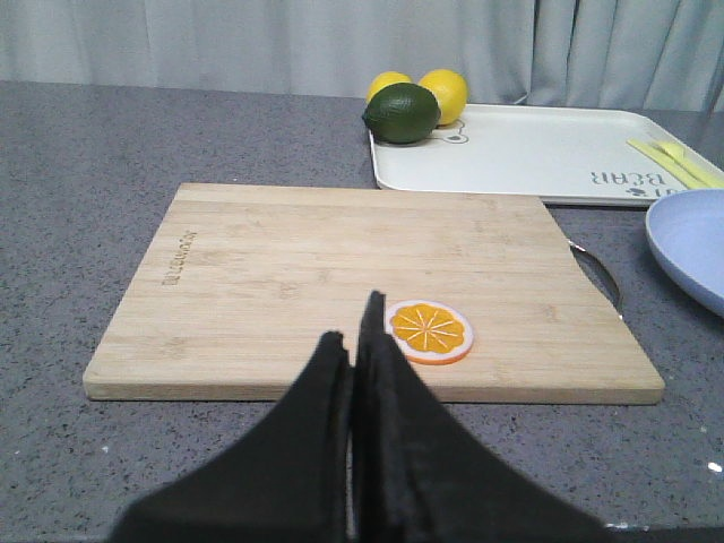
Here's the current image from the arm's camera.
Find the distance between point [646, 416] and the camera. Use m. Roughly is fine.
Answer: 0.32 metres
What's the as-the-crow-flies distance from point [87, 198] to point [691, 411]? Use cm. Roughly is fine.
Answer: 49 centimetres
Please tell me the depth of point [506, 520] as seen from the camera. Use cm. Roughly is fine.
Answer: 6 centimetres
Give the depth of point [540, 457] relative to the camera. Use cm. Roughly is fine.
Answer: 29 centimetres
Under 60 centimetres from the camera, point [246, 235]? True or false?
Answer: True
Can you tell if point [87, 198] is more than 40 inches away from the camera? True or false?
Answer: False
